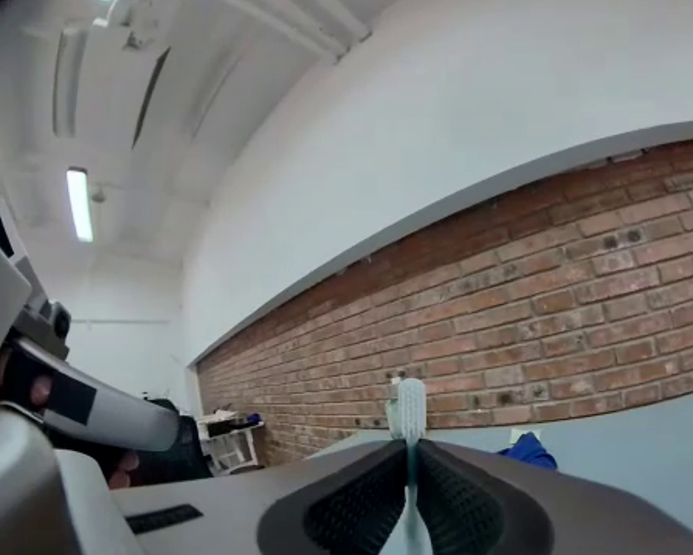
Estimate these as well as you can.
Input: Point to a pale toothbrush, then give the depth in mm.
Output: (408, 406), 94 millimetres
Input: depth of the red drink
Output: I don't see any red drink in this image.
